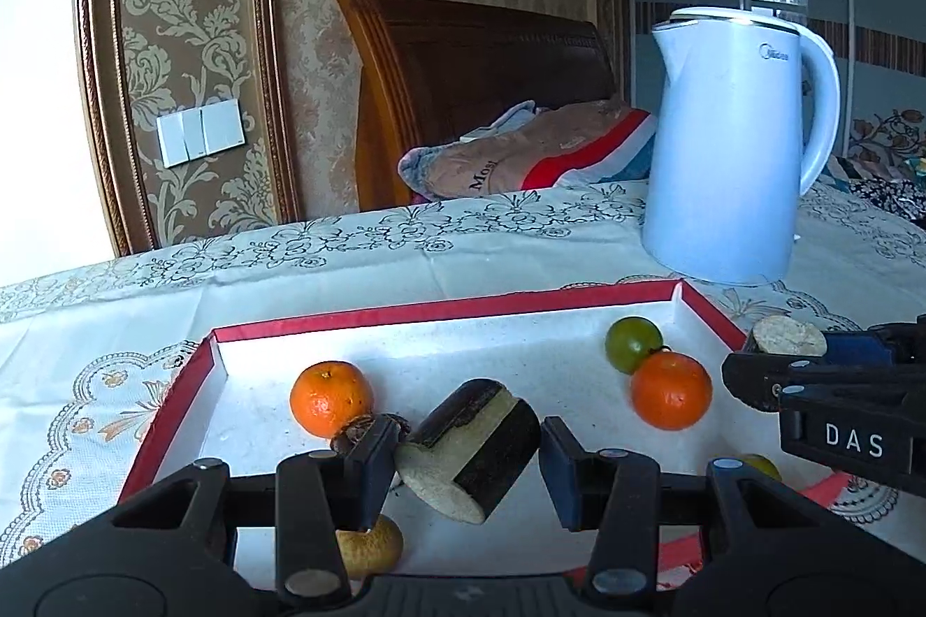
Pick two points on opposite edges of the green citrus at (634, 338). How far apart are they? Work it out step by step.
Actual span: about 3.5 cm
Edge pixels: (607, 360), (653, 323)
Span in the image = sqrt((653 - 607)^2 + (360 - 323)^2) = 59 px
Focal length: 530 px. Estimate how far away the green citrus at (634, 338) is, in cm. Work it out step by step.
Distance from the camera = focal length * actual span / span in the image = 530 * 3.5 / 59 = 31.4 cm
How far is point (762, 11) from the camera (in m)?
2.669
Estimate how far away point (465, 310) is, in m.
0.325
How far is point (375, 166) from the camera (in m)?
1.199
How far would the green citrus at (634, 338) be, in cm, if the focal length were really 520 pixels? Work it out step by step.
Distance from the camera = focal length * actual span / span in the image = 520 * 3.5 / 59 = 30.8 cm
